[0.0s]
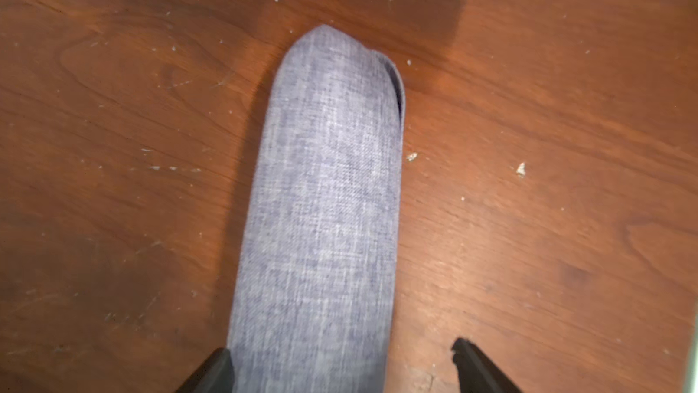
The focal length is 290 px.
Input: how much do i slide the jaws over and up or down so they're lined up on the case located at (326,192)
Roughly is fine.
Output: 0.01 metres left and 0.04 metres up, roughly.
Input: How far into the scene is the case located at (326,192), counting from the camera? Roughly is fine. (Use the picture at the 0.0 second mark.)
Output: It's roughly 0.11 metres from the lens.
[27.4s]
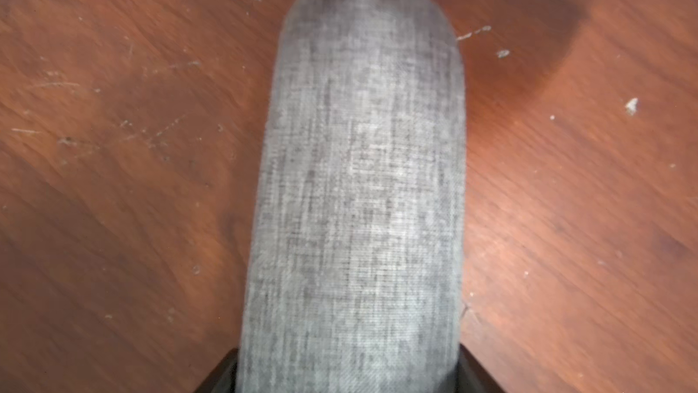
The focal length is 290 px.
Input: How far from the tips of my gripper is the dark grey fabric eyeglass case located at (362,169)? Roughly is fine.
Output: Distance is 0.06 metres.
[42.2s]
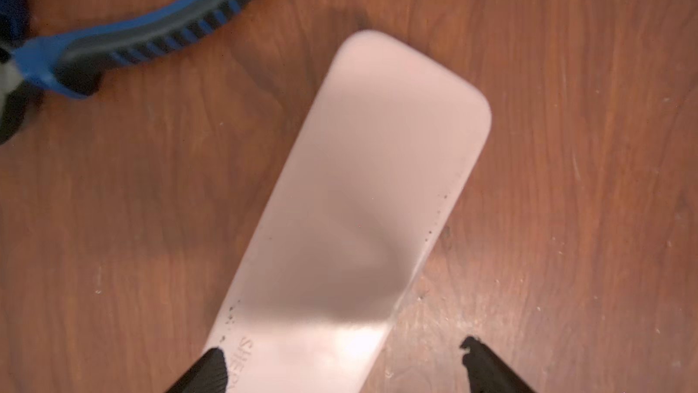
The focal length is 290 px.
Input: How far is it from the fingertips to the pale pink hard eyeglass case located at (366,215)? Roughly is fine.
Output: The fingertips are 0.05 metres from the pale pink hard eyeglass case located at (366,215).
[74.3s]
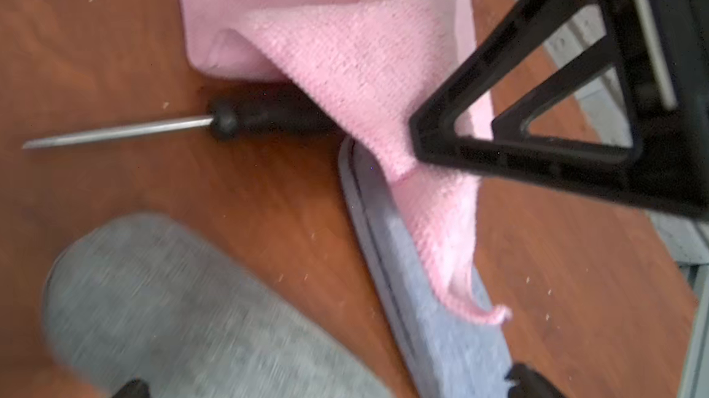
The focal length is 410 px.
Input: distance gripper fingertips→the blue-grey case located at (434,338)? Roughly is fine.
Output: The blue-grey case located at (434,338) is 0.13 metres away.
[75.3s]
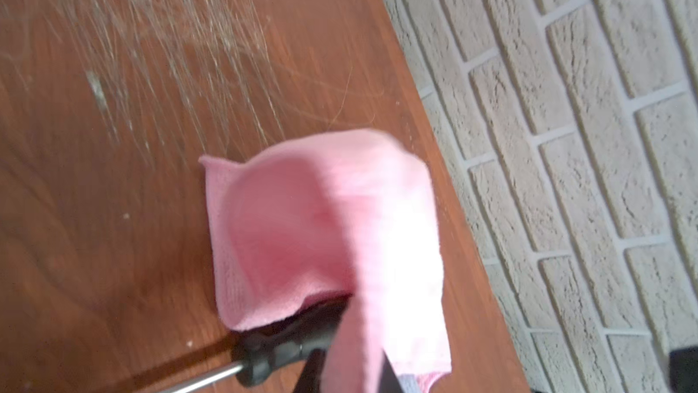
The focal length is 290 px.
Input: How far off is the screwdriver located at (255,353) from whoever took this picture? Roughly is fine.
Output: The camera is 0.13 metres from the screwdriver located at (255,353).
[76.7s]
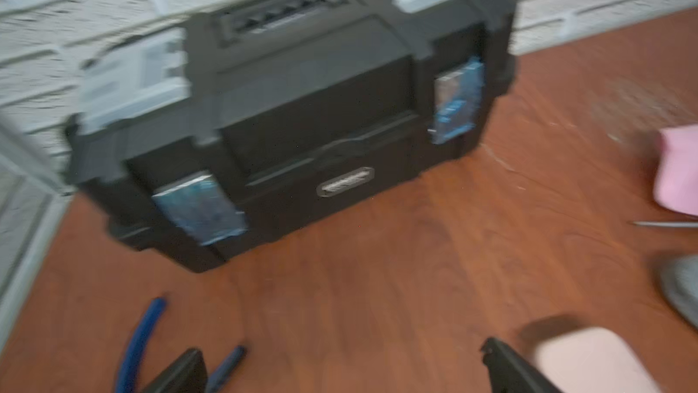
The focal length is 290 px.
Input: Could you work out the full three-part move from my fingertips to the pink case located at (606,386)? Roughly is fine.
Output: Shift 0.19 metres right, 0.14 metres down and 0.07 metres forward.
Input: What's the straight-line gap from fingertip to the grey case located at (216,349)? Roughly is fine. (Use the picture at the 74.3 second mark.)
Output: About 0.08 metres straight-line.
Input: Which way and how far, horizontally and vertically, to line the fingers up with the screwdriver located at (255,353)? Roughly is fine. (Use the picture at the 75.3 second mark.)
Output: It needs 0.04 metres left and 0.04 metres down.
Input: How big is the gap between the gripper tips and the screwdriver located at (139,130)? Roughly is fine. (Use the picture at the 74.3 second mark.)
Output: 0.14 metres from the fingertips.
